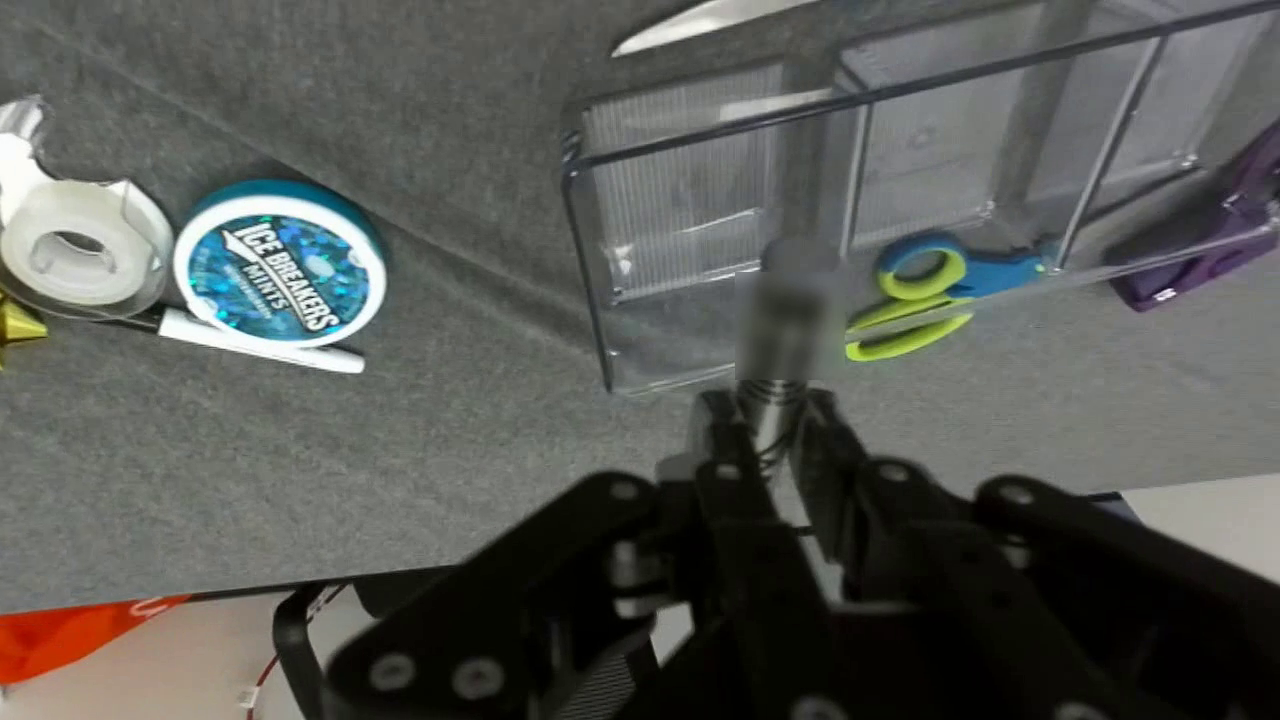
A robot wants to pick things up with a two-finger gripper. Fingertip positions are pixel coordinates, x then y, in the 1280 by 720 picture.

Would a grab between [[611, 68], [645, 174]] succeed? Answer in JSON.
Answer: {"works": false, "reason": "off_balance"}

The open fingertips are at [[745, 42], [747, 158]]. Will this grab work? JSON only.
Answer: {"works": false, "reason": "slips"}

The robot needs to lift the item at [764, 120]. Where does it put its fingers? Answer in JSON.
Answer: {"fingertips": [[777, 153], [792, 23]]}

